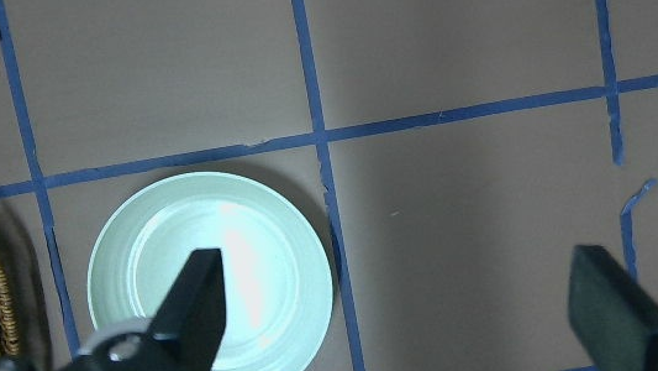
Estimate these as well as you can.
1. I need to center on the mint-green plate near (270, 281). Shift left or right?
left
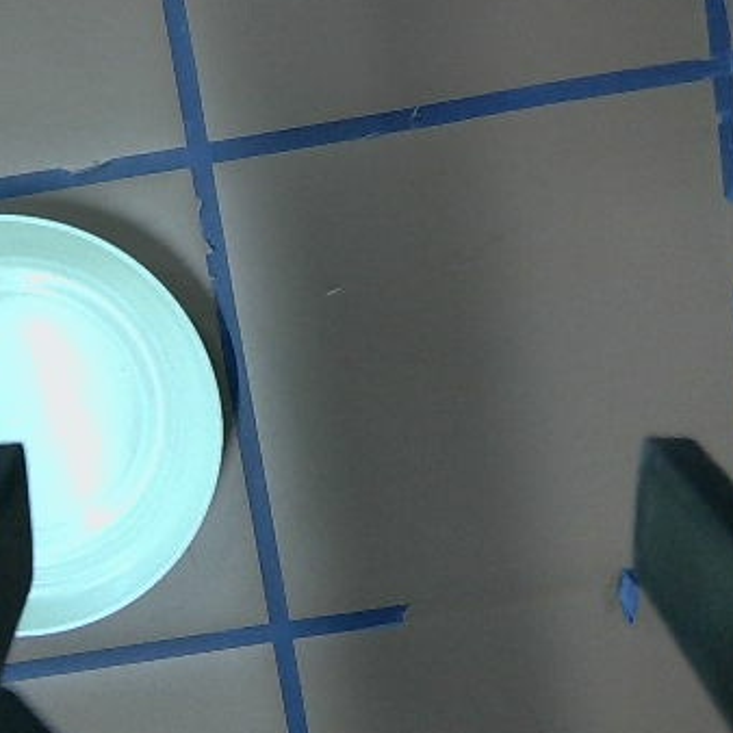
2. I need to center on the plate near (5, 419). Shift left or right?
left
